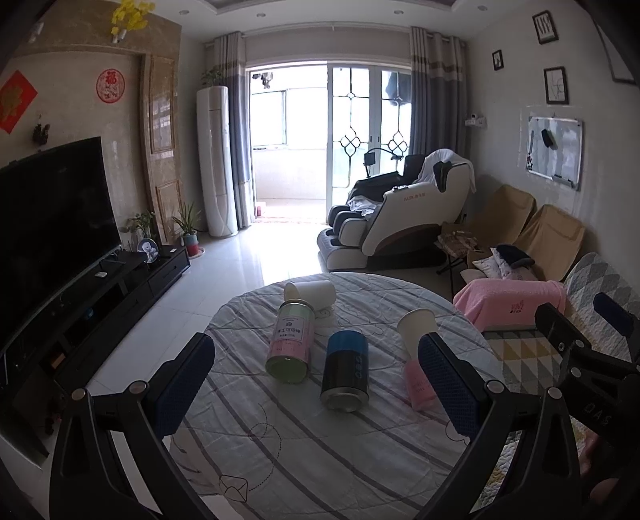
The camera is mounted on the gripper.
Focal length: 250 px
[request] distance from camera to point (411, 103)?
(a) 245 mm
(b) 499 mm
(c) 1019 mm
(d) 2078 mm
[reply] d
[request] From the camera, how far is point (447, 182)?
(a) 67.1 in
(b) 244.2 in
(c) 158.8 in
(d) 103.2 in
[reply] a
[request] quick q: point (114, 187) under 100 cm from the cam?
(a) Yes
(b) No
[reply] b
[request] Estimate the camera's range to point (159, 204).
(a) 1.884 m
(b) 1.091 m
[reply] a
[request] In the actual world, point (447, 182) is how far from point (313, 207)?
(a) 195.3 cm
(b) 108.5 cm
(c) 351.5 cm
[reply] a
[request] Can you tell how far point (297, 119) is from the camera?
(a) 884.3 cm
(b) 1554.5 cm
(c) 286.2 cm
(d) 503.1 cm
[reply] c
